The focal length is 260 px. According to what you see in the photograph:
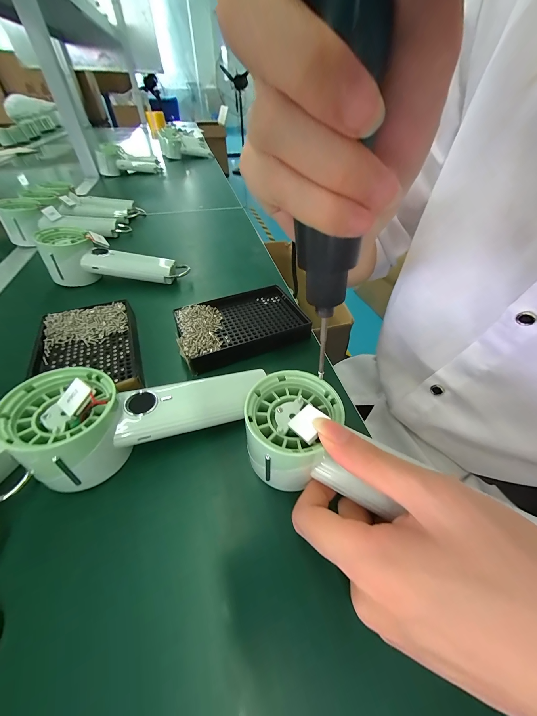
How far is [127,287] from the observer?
15.28 inches

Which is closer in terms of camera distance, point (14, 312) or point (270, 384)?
point (270, 384)

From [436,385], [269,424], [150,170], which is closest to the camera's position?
[269,424]

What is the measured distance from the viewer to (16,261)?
1.434ft

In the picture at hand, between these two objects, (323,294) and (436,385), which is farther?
(436,385)

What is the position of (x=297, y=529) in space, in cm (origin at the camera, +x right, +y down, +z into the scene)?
(1.6, 9.9, 14.8)

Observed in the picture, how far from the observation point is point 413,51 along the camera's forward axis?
8.7 cm

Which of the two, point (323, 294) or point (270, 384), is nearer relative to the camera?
point (323, 294)

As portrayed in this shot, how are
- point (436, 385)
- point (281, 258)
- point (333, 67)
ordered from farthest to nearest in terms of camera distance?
point (281, 258), point (436, 385), point (333, 67)

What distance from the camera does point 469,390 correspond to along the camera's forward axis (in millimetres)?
238

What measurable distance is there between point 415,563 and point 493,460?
0.711ft

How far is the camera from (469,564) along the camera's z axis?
98 millimetres

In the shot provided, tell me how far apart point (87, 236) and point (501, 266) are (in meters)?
0.468

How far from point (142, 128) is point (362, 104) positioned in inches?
92.99

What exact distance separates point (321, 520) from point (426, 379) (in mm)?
197

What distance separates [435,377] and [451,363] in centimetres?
2.1

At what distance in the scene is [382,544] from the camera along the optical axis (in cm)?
11.3

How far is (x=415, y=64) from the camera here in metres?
0.089

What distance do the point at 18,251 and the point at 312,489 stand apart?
0.606 m

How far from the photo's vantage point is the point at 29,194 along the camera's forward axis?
1.589 feet

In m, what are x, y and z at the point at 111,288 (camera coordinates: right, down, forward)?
(-0.236, -0.104, 0.387)

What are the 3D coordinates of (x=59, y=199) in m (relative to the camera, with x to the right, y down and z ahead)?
(-0.387, -0.292, 0.479)

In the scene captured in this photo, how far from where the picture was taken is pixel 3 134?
3.936ft
